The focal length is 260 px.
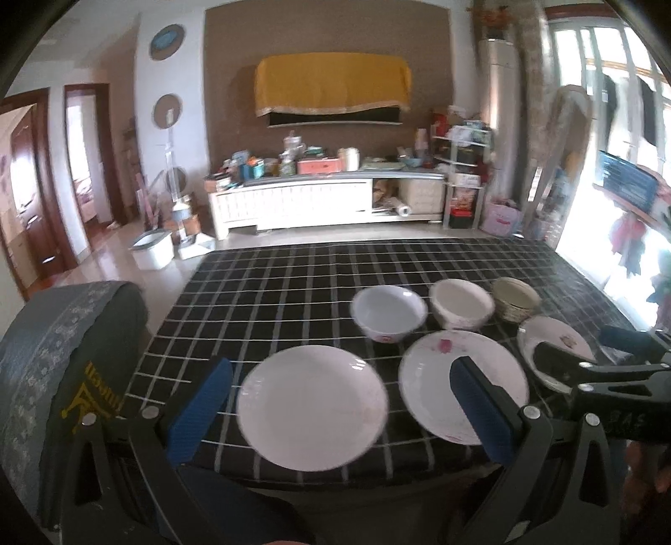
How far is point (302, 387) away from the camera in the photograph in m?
0.325

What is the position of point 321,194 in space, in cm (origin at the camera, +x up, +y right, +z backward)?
(60.4, -12.3, -173.1)

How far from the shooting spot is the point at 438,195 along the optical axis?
184.8 cm

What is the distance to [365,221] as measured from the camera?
1.914 meters

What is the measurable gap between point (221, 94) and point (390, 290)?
6.885 ft

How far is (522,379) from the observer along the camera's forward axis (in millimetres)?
274

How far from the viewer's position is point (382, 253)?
663 mm

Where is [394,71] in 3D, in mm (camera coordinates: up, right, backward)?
(1620, 423, -1468)

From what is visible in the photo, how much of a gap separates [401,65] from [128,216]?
140.88 inches

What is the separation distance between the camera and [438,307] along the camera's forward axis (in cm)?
39.1

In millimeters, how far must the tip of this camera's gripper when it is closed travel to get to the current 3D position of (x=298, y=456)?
198

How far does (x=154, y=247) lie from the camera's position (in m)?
1.378

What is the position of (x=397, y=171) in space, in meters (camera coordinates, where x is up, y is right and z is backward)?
(0.788, 0.419, -1.712)

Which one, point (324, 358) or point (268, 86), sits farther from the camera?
point (268, 86)

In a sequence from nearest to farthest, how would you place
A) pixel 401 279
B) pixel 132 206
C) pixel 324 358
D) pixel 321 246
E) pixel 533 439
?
pixel 533 439, pixel 324 358, pixel 401 279, pixel 321 246, pixel 132 206

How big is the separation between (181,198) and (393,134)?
1.738 metres

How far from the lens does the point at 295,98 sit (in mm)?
1535

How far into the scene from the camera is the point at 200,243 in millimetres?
1622

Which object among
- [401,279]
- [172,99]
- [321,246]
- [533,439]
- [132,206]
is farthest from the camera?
[132,206]

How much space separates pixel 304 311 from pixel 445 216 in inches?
69.86

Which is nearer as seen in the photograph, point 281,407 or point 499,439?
point 499,439

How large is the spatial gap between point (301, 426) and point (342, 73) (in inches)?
82.60

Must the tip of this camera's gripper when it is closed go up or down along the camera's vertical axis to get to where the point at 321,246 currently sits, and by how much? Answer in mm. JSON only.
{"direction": "up", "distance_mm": 129}

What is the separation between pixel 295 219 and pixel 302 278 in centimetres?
134.4

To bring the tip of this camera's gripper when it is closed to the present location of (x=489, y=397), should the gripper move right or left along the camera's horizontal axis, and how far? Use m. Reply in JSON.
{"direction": "right", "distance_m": 0.056}

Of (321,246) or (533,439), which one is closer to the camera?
(533,439)

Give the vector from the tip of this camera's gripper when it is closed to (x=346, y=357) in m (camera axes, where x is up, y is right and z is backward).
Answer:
(-0.069, 0.010, -0.206)
